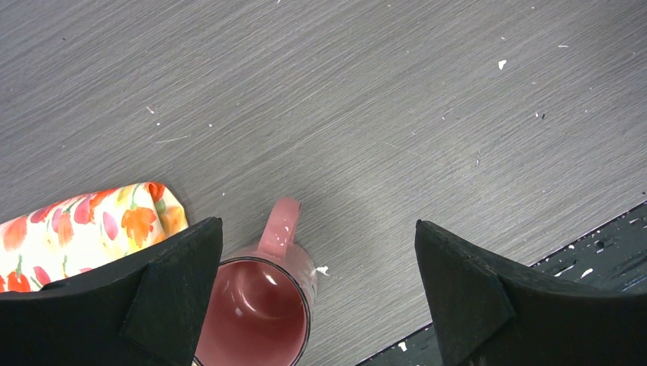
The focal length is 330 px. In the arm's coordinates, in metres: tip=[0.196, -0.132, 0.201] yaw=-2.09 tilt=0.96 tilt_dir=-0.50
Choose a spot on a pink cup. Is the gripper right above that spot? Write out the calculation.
Pink cup: pixel (255, 333)
Going straight down, the gripper lands at: (324, 219)
Gap right in the image ≈ -0.060 m
Gap up in the image ≈ -0.100 m
Image right, in the arm's axes = (cos(yaw), sin(yaw)) = (cos(-2.09), sin(-2.09)) = (-0.496, -0.868)
Image up, in the arm's axes = (-sin(yaw), cos(yaw)) = (0.868, -0.496)
Move = gap right × image right + gap up × image up = -0.060 × (-0.496, -0.868) + (-0.100) × (0.868, -0.496) = (-0.057, 0.102) m
New position = tip + move = (0.196, -0.132) + (-0.057, 0.102) = (0.139, -0.030) m
Length of the move = √((-0.057)² + 0.102²) = 0.117 m
Lined up (within 0.02 m)? 0.117 ≥ 0.02, so no
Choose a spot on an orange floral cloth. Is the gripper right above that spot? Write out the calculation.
Orange floral cloth: pixel (75, 235)
Going straight down, the gripper lands at: (324, 219)
Gap right in the image ≈ -0.225 m
Gap up in the image ≈ -0.015 m
Image right, in the arm's axes = (cos(yaw), sin(yaw)) = (cos(-2.09), sin(-2.09)) = (-0.496, -0.868)
Image up, in the arm's axes = (-sin(yaw), cos(yaw)) = (0.868, -0.496)
Move = gap right × image right + gap up × image up = -0.225 × (-0.496, -0.868) + (-0.015) × (0.868, -0.496) = (0.099, 0.203) m
New position = tip + move = (0.196, -0.132) + (0.099, 0.203) = (0.295, 0.071) m
Length of the move = √(0.099² + 0.203²) = 0.226 m
Lined up (within 0.02 m)? 0.226 ≥ 0.02, so no
